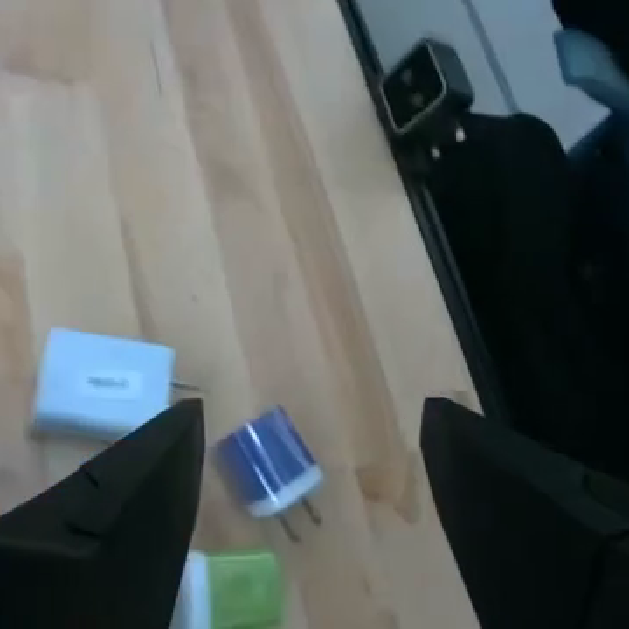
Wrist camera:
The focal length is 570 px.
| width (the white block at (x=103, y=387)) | 4.7 cm. |
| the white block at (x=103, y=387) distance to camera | 20.2 cm. |
